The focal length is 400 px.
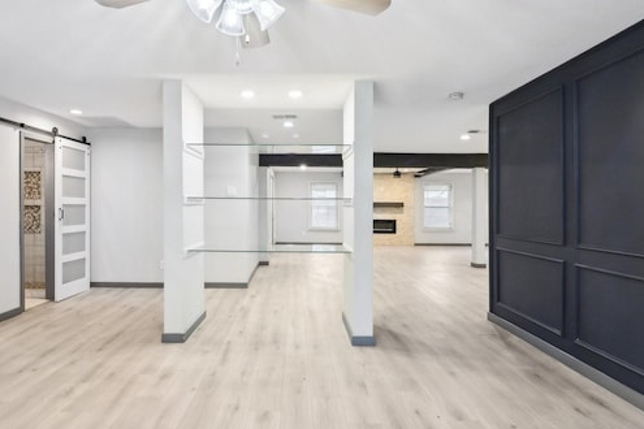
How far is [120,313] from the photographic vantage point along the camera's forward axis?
14.0ft

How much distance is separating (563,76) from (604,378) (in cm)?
221

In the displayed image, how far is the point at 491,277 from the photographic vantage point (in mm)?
4377

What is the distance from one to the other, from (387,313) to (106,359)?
9.40 ft

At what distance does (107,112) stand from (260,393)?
3.75 m

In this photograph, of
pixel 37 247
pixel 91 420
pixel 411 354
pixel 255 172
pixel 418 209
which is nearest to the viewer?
pixel 91 420

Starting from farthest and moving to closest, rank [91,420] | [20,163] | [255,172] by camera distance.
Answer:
1. [255,172]
2. [20,163]
3. [91,420]

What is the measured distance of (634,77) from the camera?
2578 mm

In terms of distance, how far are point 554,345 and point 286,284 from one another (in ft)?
12.6

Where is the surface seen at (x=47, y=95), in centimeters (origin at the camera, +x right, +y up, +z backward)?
(-274, 119, -382)

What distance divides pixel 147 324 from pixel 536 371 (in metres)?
3.47

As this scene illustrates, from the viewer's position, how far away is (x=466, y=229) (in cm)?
1297

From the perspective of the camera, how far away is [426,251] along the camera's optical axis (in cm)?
1127

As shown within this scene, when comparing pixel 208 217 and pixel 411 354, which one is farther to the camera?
pixel 208 217

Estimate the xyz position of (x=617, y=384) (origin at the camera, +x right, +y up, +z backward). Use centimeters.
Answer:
(188, -109, -265)

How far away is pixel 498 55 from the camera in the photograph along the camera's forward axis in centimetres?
297

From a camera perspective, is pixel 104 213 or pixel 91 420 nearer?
pixel 91 420

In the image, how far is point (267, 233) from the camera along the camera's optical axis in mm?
8539

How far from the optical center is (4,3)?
6.76 ft

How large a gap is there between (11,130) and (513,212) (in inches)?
207

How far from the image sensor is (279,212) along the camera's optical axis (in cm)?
1226

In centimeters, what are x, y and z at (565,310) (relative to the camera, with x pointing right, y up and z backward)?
(188, -74, -320)

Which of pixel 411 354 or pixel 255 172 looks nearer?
pixel 411 354
